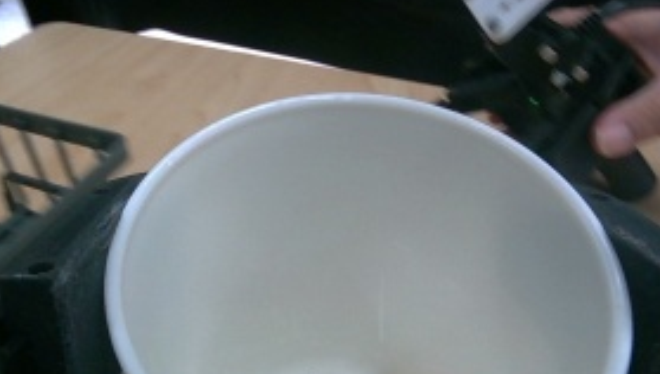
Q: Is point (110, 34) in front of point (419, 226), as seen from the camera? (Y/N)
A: N
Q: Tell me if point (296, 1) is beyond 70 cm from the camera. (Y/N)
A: Y
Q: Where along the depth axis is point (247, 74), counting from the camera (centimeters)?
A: ~44.1 cm
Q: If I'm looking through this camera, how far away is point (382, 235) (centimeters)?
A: ~10.0 cm
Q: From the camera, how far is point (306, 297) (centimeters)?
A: ~10.9 cm
